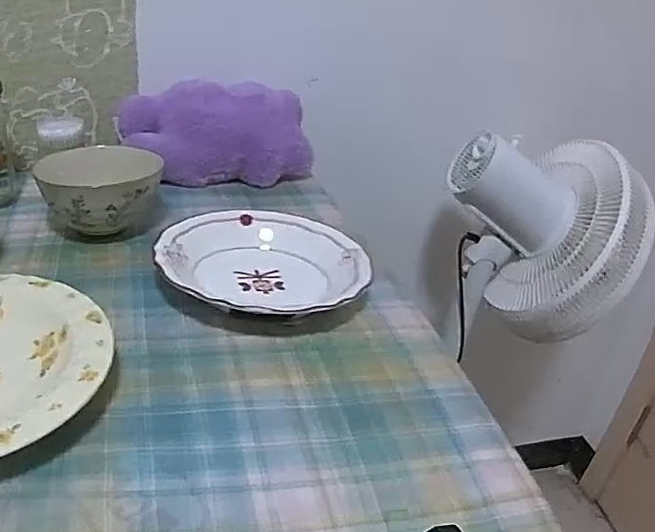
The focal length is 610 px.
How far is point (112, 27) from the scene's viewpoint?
26.16 inches

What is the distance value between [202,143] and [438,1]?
39.3 centimetres

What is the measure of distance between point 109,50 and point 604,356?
1.126 metres

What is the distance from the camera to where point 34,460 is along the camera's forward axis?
11.70 inches

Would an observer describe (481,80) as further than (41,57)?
Yes

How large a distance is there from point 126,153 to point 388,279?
0.288m

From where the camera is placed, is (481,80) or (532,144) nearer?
(481,80)

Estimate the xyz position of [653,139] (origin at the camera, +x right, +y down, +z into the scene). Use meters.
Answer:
(0.622, -0.249, 1.002)

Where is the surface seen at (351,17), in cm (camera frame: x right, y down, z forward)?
(4.7, -32.5, 75.4)

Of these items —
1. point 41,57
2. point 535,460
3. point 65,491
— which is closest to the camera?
point 65,491

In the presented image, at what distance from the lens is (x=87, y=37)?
0.660 meters

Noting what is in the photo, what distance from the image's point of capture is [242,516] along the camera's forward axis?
29.3 centimetres

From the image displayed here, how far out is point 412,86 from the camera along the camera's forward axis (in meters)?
0.824

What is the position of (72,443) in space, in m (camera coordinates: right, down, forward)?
(-0.145, 0.102, 0.315)

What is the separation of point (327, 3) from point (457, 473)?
60.4cm

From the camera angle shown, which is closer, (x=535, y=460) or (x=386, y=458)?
(x=386, y=458)

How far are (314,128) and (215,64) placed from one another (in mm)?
158

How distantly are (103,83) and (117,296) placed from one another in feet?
1.179

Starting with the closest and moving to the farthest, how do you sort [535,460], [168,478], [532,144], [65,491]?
1. [65,491]
2. [168,478]
3. [532,144]
4. [535,460]

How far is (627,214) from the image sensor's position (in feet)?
2.197

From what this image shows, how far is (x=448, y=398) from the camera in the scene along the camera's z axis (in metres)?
0.409

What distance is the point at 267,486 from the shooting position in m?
0.314

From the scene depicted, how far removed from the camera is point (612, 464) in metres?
1.269
